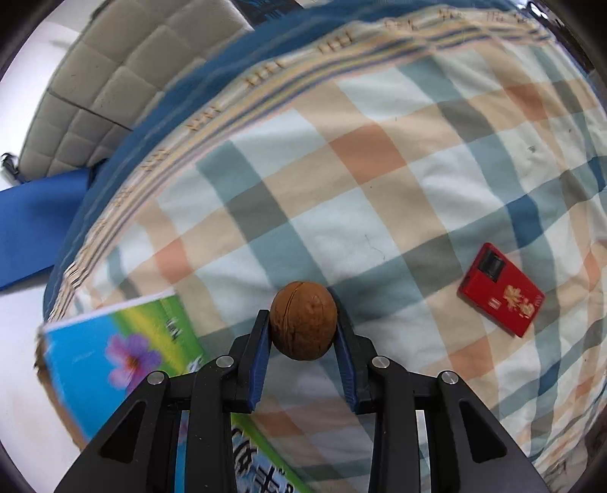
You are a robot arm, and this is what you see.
the depth at the point at x=500, y=290? In cm, please.
10.2 cm

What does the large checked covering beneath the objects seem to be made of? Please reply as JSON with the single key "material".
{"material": "fabric"}

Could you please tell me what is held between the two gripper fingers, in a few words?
A brown walnut

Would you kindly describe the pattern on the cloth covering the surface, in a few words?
Multicoloured checks, with stripes near the edge

